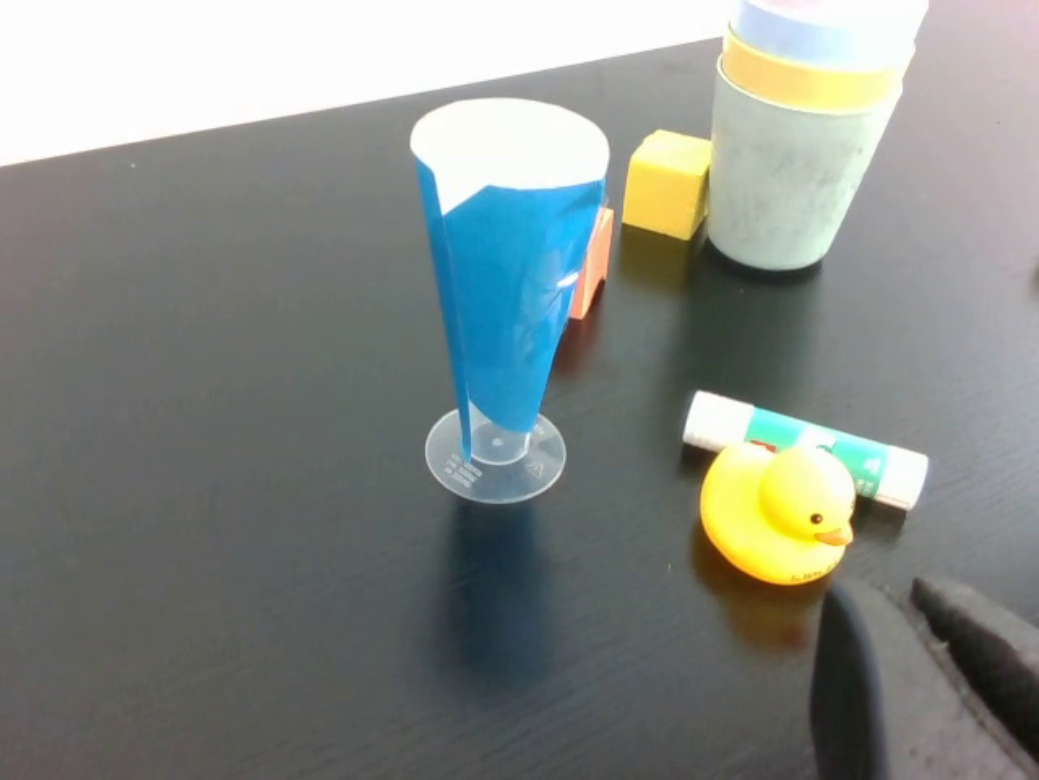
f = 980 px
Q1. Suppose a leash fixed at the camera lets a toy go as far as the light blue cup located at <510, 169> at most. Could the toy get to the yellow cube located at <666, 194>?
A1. no

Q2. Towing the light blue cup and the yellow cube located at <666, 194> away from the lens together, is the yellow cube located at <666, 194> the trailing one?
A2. no

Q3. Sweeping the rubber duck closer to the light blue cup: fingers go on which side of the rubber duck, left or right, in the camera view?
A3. right

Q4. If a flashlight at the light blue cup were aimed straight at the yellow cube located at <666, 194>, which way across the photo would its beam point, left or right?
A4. right

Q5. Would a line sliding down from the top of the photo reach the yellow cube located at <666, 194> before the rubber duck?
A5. yes

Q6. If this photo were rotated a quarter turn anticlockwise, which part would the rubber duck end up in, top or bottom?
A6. top

